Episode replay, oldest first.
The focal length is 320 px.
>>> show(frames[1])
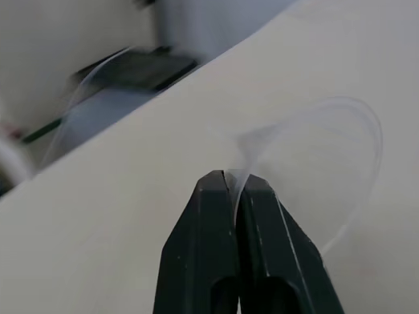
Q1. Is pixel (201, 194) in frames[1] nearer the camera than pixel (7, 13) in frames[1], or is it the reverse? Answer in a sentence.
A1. Of pixel (201, 194) in frames[1] and pixel (7, 13) in frames[1], the camera is closer to pixel (201, 194) in frames[1].

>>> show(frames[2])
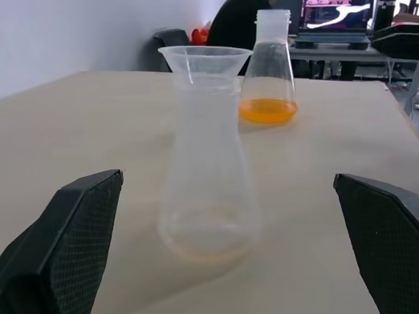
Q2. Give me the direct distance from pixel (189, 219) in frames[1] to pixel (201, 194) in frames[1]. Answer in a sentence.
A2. Measured in 3D, the distance from pixel (189, 219) in frames[1] to pixel (201, 194) in frames[1] is 0.8 cm.

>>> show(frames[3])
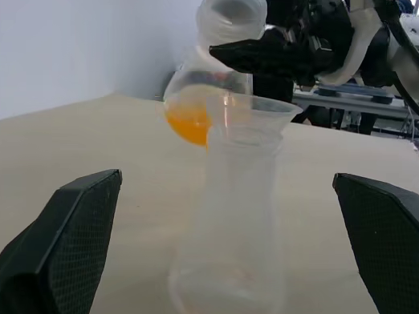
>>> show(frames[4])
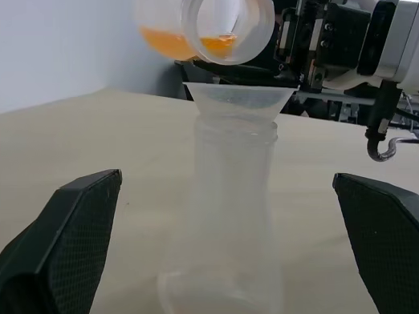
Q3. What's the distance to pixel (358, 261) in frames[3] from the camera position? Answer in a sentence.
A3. The camera depth at pixel (358, 261) in frames[3] is 9.0 cm.

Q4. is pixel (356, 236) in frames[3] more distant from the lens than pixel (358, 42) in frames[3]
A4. no

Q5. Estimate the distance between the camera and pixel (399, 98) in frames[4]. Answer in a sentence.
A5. The estimated depth of pixel (399, 98) in frames[4] from the camera is 21.0 cm.

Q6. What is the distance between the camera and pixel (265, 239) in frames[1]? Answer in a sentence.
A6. The camera is separated from pixel (265, 239) in frames[1] by 6.3 cm.

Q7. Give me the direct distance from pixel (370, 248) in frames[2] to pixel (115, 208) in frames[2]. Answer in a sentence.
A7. The real-world distance between pixel (370, 248) in frames[2] and pixel (115, 208) in frames[2] is approximately 7.2 cm.

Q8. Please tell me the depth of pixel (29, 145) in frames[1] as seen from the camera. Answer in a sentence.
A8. From where the picture was taken, pixel (29, 145) in frames[1] is about 78.8 cm away.

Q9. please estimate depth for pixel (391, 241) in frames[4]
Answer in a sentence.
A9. Relative to the camera, pixel (391, 241) in frames[4] sits at a depth of 7.2 cm.

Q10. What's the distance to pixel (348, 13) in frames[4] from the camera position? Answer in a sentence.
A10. The camera depth at pixel (348, 13) in frames[4] is 18.5 cm.

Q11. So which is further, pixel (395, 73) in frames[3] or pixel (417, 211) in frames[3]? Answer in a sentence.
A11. Seen from the camera, of pixel (395, 73) in frames[3] and pixel (417, 211) in frames[3] the further one is pixel (395, 73) in frames[3].

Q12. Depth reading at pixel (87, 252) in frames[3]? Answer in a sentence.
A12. Pixel (87, 252) in frames[3] appears at a camera distance of 7.2 cm.

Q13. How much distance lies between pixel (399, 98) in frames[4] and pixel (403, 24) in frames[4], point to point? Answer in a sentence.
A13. The distance separating pixel (399, 98) in frames[4] and pixel (403, 24) in frames[4] is roughly 5.0 cm.

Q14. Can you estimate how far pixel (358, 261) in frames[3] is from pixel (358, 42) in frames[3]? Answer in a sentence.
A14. Pixel (358, 261) in frames[3] lies at a distance from pixel (358, 42) in frames[3] of about 20.1 cm.

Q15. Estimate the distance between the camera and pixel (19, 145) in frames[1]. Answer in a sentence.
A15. In camera coordinates, pixel (19, 145) in frames[1] has a depth of 76.9 cm.

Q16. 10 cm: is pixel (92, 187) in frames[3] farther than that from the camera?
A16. no

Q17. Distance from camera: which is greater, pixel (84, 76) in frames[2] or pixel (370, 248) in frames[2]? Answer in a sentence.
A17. Of pixel (84, 76) in frames[2] and pixel (370, 248) in frames[2], the one with the larger depth is pixel (84, 76) in frames[2].

